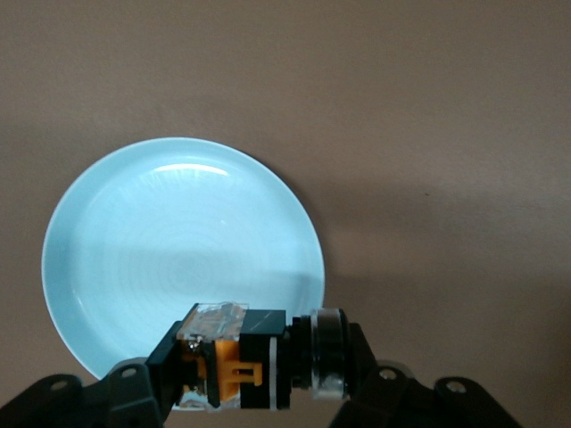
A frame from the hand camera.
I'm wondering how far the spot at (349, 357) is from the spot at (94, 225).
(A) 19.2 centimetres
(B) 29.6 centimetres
(A)

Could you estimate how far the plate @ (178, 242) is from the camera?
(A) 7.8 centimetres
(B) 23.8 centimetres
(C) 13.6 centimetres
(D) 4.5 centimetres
(B)

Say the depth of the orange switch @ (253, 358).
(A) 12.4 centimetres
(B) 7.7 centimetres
(A)

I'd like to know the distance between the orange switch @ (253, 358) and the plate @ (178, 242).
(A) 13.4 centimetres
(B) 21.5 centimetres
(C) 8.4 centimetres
(A)

